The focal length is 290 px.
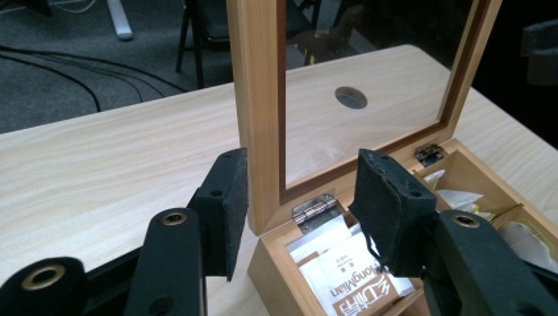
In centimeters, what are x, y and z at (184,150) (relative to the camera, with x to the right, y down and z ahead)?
(-10.0, -0.8, 30.4)

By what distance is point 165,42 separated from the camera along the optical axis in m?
1.449

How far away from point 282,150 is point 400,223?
0.310 feet

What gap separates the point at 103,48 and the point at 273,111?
1532 millimetres

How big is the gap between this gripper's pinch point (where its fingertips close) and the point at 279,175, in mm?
59

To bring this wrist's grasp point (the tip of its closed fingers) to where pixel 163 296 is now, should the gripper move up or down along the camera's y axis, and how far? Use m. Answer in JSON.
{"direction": "down", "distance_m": 0.016}

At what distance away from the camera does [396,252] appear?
79 millimetres

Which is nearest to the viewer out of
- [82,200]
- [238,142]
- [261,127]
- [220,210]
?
[220,210]

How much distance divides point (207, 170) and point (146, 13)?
5.468 ft

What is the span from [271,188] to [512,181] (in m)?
0.370

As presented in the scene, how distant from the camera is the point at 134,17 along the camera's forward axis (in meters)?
1.538

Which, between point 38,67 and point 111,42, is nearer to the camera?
point 38,67

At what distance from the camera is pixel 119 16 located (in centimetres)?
146.2

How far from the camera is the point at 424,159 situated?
0.259 m

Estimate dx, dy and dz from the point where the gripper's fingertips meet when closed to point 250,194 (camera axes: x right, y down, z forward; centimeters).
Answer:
(-2.6, 1.4, 5.6)

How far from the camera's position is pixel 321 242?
196 millimetres

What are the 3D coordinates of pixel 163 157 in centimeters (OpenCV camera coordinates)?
(-11.8, -0.1, 29.3)

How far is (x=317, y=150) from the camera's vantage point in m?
0.197

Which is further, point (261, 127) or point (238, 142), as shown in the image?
point (238, 142)

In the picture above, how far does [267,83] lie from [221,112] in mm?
223

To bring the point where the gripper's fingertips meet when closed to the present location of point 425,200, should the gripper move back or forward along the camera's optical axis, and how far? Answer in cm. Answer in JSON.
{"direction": "back", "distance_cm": 3.9}

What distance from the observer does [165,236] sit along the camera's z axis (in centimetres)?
6.2

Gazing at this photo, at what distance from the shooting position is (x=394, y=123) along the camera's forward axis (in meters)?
0.237

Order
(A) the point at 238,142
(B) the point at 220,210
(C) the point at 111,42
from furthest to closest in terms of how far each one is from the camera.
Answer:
(C) the point at 111,42, (A) the point at 238,142, (B) the point at 220,210

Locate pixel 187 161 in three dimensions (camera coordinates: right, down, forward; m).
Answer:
(-0.095, 0.003, 0.296)

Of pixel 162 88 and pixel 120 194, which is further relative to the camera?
pixel 162 88

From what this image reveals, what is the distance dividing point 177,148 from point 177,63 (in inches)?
42.85
